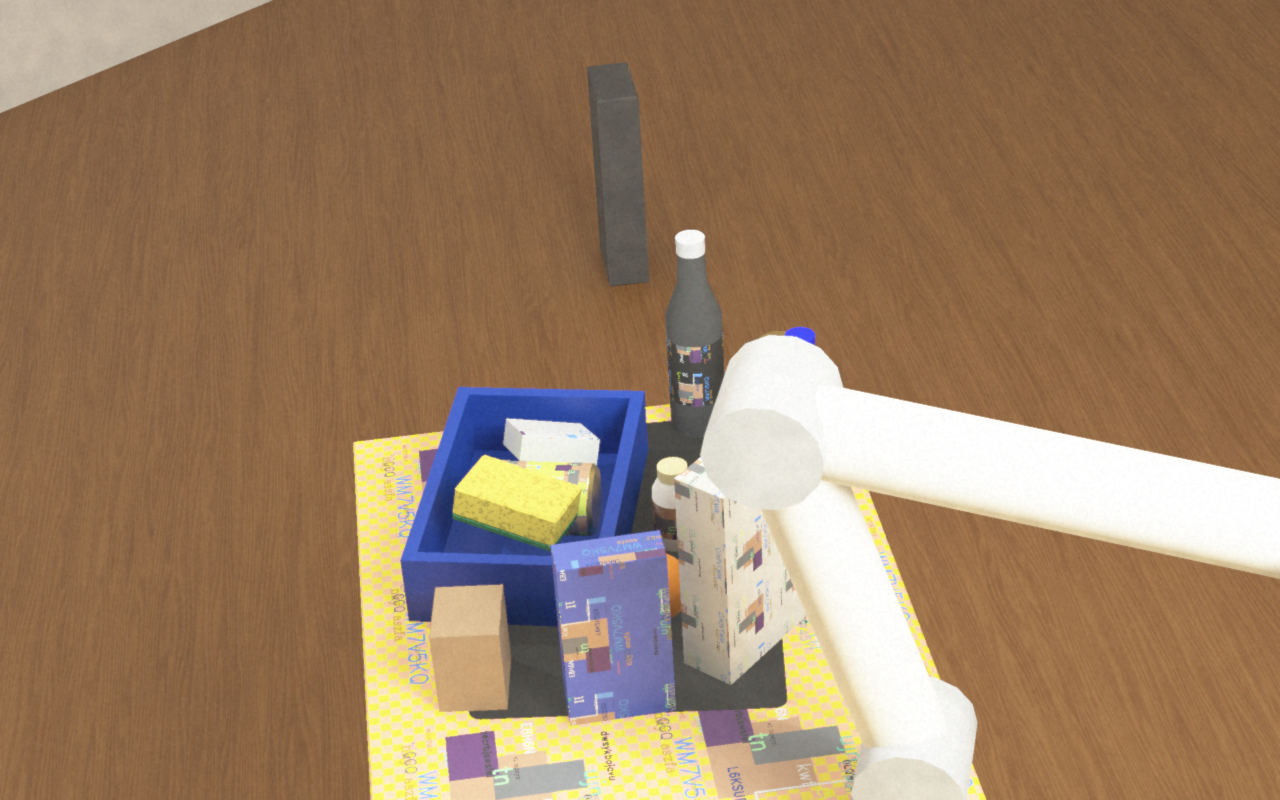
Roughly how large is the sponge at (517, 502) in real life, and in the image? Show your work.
True size ≈ 11.6 cm
Endpoints: (459, 483), (573, 521)
Size in pixels = √((573 - 459)² + (521 - 483)²) = 120 px
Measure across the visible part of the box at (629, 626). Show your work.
True size ≈ 9.9 cm
Endpoints: (559, 633), (670, 622)
Size in pixels = √((670 - 559)² + (633 - 622)²) = 112 px
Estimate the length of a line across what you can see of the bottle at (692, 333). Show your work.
True size ≈ 5.9 cm
Endpoints: (666, 335), (722, 332)
Size in pixels = √((722 - 666)² + (335 - 332)²) = 56 px
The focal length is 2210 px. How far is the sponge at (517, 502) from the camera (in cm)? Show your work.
Distance = focal length × true size / size in pixels = 2210 × 11.6 / 120 = 213.6 cm
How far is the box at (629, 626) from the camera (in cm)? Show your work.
Distance = focal length × true size / size in pixels = 2210 × 9.9 / 112 = 195.3 cm
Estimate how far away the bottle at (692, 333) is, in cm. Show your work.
Distance = focal length × true size / size in pixels = 2210 × 5.9 / 56 = 232.8 cm
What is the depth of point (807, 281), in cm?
441.4
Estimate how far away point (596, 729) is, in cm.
200.9
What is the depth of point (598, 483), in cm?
224.5
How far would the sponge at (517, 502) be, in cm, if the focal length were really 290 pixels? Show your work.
Distance = focal length × true size / size in pixels = 290 × 11.6 / 120 = 28.0 cm
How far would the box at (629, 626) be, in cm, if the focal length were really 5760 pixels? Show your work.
Distance = focal length × true size / size in pixels = 5760 × 9.9 / 112 = 509.1 cm
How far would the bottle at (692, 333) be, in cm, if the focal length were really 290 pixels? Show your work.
Distance = focal length × true size / size in pixels = 290 × 5.9 / 56 = 30.6 cm
